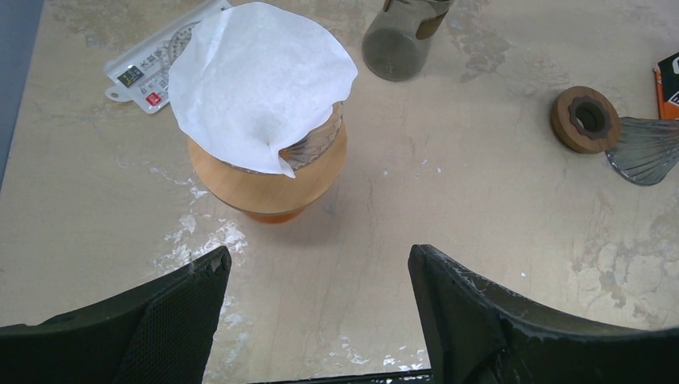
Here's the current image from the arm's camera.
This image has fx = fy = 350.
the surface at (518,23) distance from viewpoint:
53.0 centimetres
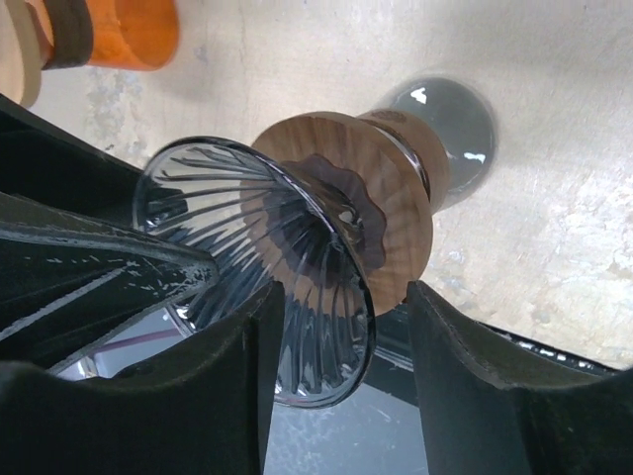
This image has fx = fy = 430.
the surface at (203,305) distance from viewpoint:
19.6 centimetres
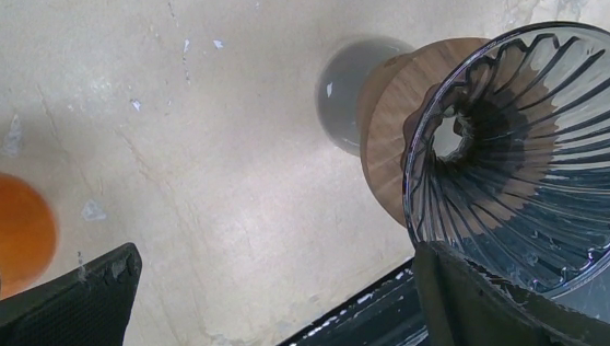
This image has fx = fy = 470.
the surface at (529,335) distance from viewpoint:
8.4 centimetres
